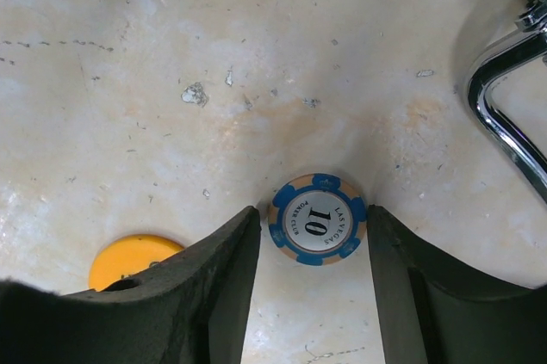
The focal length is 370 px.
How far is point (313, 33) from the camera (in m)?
0.132
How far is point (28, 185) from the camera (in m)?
0.146
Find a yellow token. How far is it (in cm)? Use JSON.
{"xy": [138, 250], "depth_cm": 15.2}
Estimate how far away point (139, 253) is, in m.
0.152
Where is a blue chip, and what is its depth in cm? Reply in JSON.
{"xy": [318, 206], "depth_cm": 14.8}
